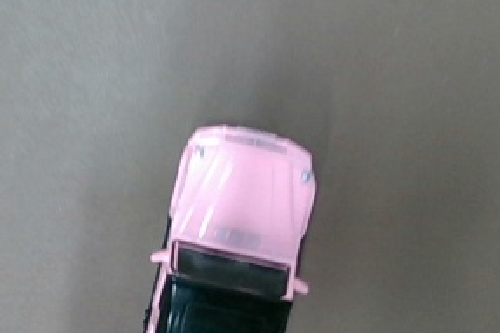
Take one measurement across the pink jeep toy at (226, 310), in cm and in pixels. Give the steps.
True size ≈ 4.5 cm
Endpoints: (154, 289), (284, 328)
Apparent size = √((284 - 154)² + (328 - 289)²) = 136 px
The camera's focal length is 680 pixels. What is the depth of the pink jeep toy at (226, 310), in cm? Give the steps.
Depth = focal length × true size / apparent size = 680 × 4.5 / 136 = 22.5 cm
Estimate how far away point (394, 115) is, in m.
0.263
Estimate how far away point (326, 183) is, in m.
0.266
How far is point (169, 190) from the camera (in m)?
0.267
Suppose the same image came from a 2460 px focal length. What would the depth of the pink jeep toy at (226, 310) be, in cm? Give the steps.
Depth = focal length × true size / apparent size = 2460 × 4.5 / 136 = 81.4 cm
